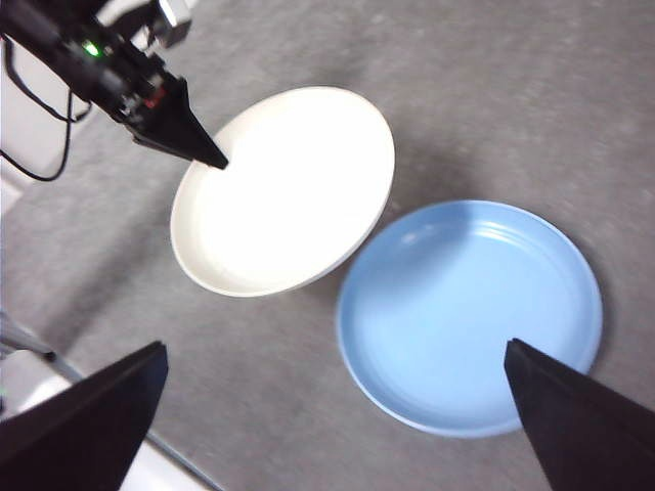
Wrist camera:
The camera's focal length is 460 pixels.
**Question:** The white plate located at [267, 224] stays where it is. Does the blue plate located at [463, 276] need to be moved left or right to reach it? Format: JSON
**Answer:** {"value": "left"}

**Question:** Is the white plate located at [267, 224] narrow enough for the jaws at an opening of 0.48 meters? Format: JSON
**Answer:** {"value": true}

